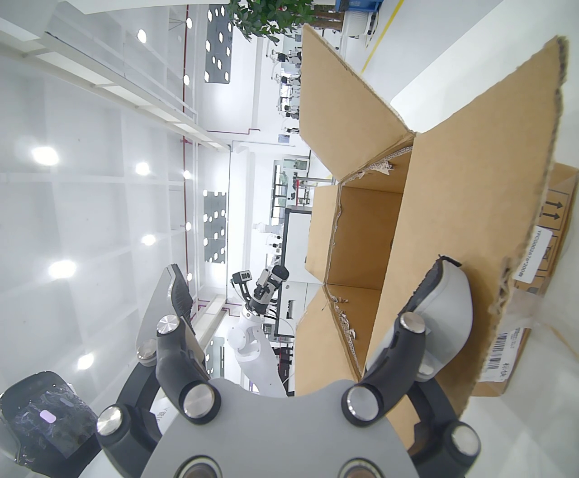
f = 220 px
I want to know how far the spot at pixel (x=89, y=189) is from the camera. Roughly is fine.
Answer: ~3.4 meters
Tell me the distance from the viewpoint to the spot at pixel (x=391, y=48). Roughly is fine.
Answer: ~2.1 meters
How far off is the spot at pixel (x=87, y=338) from the spot at pixel (x=391, y=48)? Roughly is fine.
Answer: ~5.8 meters
What distance is the spot at pixel (x=101, y=313) from the camera at? Roughly is fine.
Answer: ~3.8 meters
I'd like the distance from the camera to the spot at pixel (x=87, y=338). Roughly is fine.
Answer: ~3.5 meters
